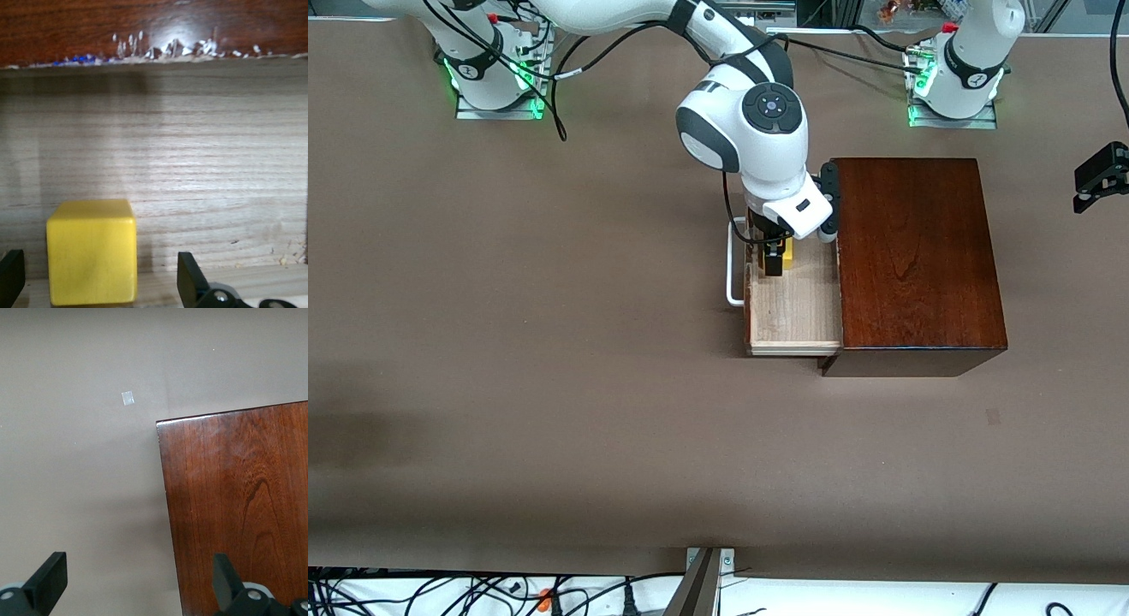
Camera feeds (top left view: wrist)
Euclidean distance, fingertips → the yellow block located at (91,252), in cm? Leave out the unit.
1.7
